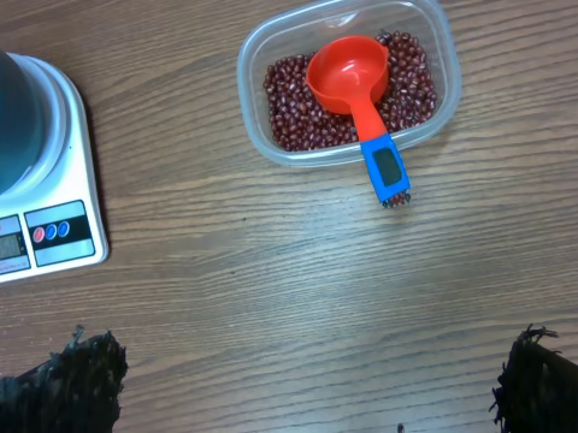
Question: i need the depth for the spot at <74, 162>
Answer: about 0.391 m

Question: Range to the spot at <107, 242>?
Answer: about 0.405 m

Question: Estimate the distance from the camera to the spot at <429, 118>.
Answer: about 0.297 m

